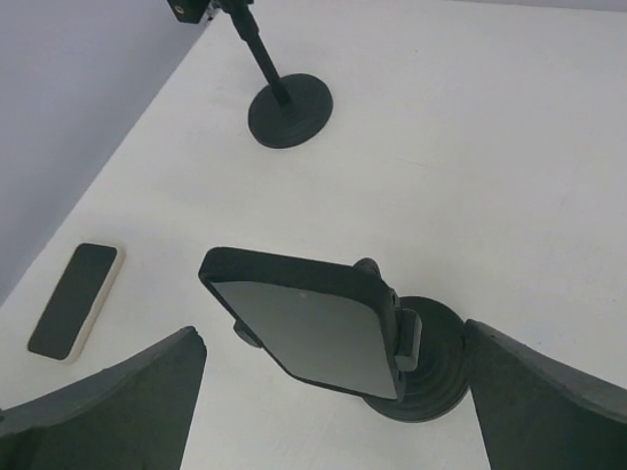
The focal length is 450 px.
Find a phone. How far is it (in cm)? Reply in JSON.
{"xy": [69, 315], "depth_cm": 52.3}
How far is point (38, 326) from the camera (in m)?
0.53
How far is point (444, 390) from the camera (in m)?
0.38
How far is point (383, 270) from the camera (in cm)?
44.7
